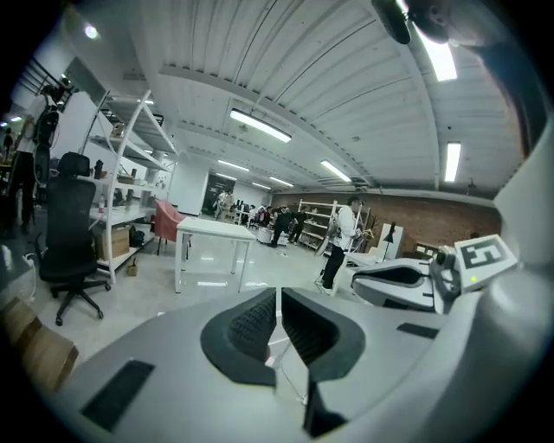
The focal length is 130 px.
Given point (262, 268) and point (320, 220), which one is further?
point (320, 220)

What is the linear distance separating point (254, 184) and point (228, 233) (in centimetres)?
451.7

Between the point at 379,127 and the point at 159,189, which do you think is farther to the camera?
the point at 159,189

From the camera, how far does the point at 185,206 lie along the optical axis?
5070 millimetres

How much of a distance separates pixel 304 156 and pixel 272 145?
985mm

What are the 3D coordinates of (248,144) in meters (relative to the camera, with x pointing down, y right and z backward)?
(-2.313, -0.893, -3.508)

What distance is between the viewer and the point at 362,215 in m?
3.91

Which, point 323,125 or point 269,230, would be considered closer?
point 323,125

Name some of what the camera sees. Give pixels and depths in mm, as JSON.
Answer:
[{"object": "white table", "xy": [217, 229], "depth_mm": 1303}]

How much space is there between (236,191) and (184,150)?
2.76m

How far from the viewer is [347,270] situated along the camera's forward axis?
1.64m

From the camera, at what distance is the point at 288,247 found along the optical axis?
15.104 ft

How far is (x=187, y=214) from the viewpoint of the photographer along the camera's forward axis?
203.16 inches

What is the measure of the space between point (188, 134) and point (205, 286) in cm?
447.4

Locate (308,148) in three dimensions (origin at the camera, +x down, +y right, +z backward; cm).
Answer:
(-193.9, 77.6, -310.5)

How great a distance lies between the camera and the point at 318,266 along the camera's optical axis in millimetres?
3203

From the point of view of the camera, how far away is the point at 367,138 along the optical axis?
6.606ft

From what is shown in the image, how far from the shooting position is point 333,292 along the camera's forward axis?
1681 millimetres
